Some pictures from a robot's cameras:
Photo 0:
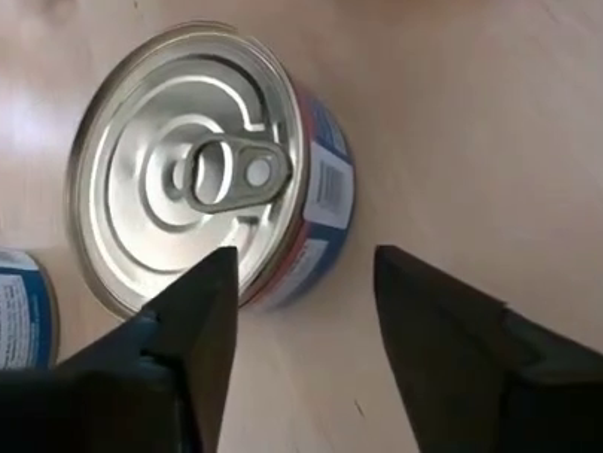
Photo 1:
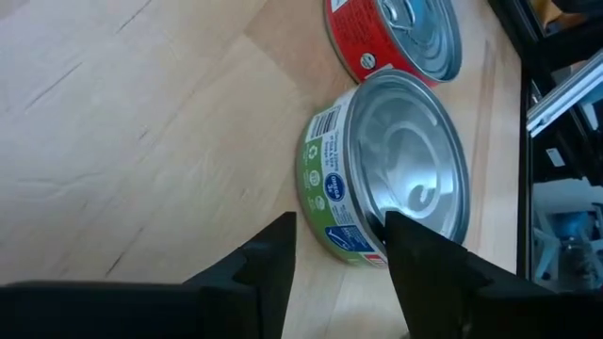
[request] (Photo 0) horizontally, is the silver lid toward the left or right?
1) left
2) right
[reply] 1
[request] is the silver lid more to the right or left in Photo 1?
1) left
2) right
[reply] 2
